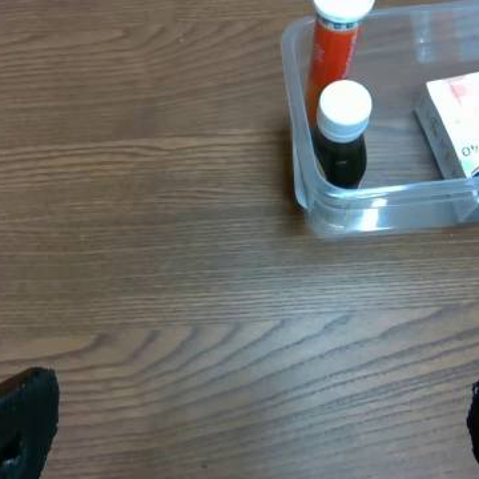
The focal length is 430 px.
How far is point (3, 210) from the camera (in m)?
0.34
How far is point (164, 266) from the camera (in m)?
0.33
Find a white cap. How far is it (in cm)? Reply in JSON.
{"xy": [345, 107], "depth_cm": 23.9}
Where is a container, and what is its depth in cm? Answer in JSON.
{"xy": [427, 41], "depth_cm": 30.7}
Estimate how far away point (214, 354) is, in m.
0.31
